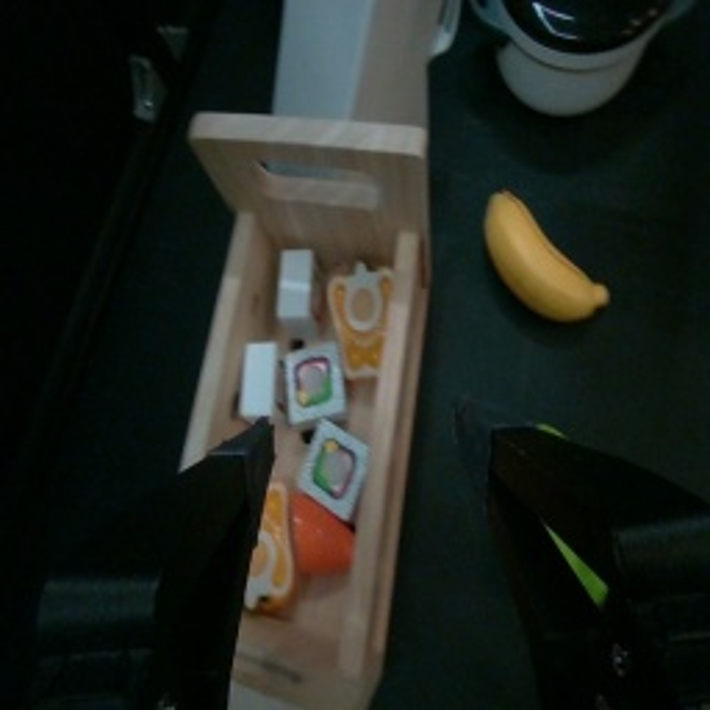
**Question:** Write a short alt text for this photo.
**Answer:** A gripper reaches over a dark surface with a wooden box of toy food, a yellow banana and a pot with a dark lid.

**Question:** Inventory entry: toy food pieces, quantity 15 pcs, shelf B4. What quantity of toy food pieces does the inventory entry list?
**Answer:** 15 pcs

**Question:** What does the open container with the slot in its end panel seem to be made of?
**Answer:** It seems to be made of light-coloured wood.

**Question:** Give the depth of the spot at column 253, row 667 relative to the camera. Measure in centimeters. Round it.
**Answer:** 20 centimetres.

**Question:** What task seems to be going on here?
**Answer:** A gripper seems to be picking up or sorting toy food around a wooden box.

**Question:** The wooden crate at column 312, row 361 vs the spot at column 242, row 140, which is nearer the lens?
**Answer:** The spot at column 242, row 140.

